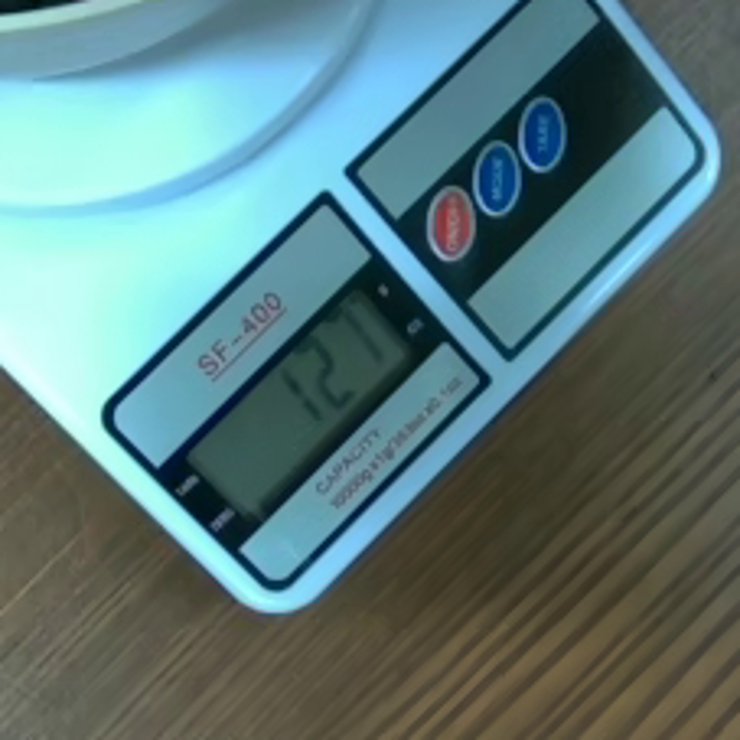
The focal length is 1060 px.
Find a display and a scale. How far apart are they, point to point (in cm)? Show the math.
Display: at (340, 370), depth ≈ 22.7 cm
Scale: at (275, 236), depth ≈ 22.1 cm
Difference in the image plane ≈ 3.0 cm
Depth difference = 22.7 − 22.1 = 0.6 cm
Distance = √(difference in the image plane² + depth difference²) = √(3.0² + 0.6²) = 3.1 cm
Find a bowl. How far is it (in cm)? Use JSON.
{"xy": [66, 40], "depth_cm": 14.4}
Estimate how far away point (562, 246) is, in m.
0.235
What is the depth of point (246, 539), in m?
0.227
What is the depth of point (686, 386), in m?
0.259
